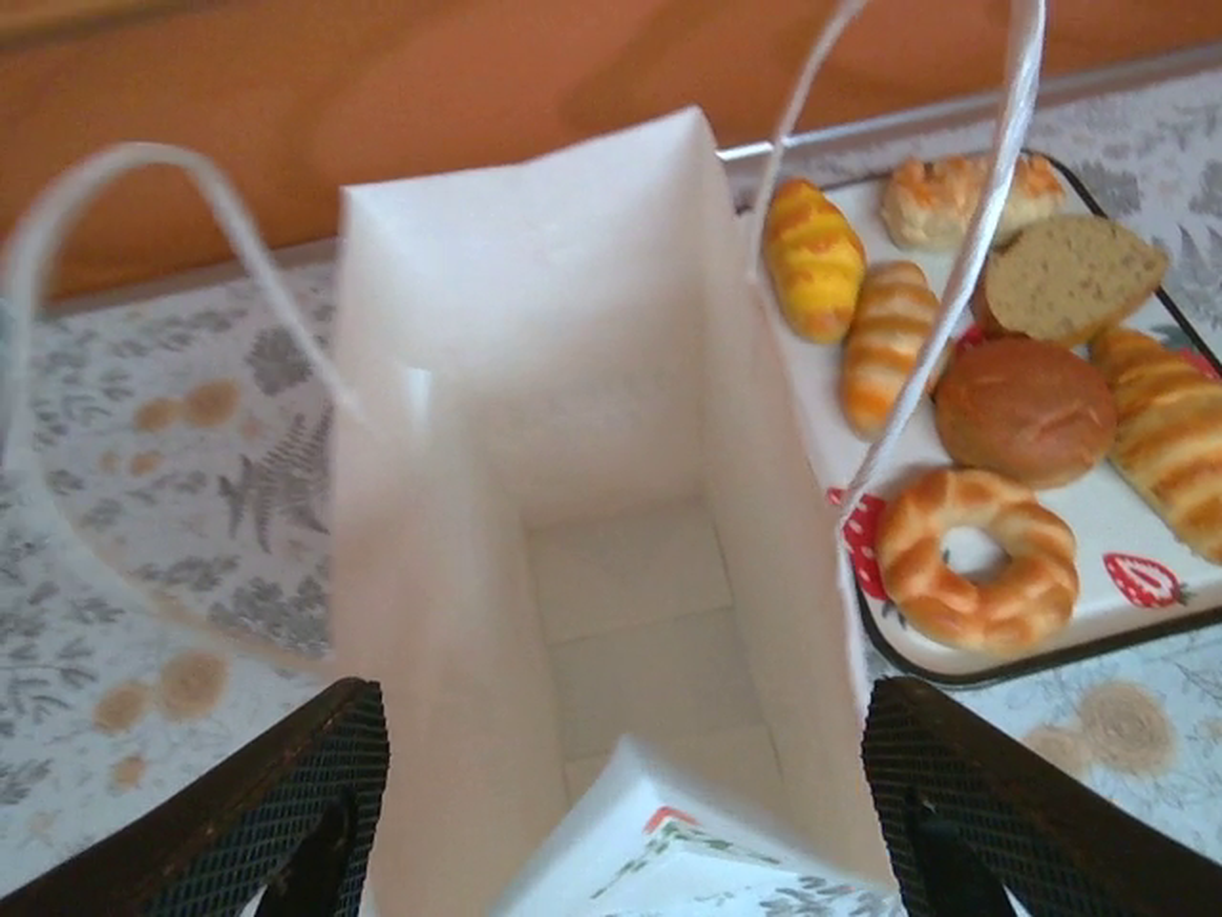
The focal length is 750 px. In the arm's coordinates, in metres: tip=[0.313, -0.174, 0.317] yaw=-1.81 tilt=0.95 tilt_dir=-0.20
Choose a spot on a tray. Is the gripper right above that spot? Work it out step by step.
Tray: pixel (1148, 591)
Where the gripper would land: (659, 813)
Error right in the image ≈ 0.268 m
Error up in the image ≈ 0.108 m
Image right, in the arm's axes = (cos(yaw), sin(yaw)) = (cos(-1.81), sin(-1.81)) = (-0.237, -0.972)
Image up, in the arm's axes = (-sin(yaw), cos(yaw)) = (0.972, -0.237)
Move = error right × image right + error up × image up = 0.268 × (-0.237, -0.972) + 0.108 × (0.972, -0.237) = (0.041, -0.286) m
New position = tip + move = (0.313, -0.174) + (0.041, -0.286) = (0.354, -0.460) m
Distance to move = √(0.041² + (-0.286)²) = 0.289 m
Lined up (within 0.02 m)? 0.289 ≥ 0.02, so no
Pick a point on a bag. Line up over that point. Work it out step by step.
Bag: pixel (592, 553)
Where the gripper would land: (659, 813)
Error right in the image ≈ -0.036 m
Error up in the image ≈ 0.140 m
Image right, in the arm's axes = (cos(yaw), sin(yaw)) = (cos(-1.81), sin(-1.81)) = (-0.237, -0.972)
Image up, in the arm's axes = (-sin(yaw), cos(yaw)) = (0.972, -0.237)
Move = error right × image right + error up × image up = -0.036 × (-0.237, -0.972) + 0.140 × (0.972, -0.237) = (0.145, 0.002) m
New position = tip + move = (0.313, -0.174) + (0.145, 0.002) = (0.458, -0.172) m
Distance to move = √(0.145² + 0.002²) = 0.145 m
Lined up before moving (within 0.02 m)? 0.145 ≥ 0.02, so no
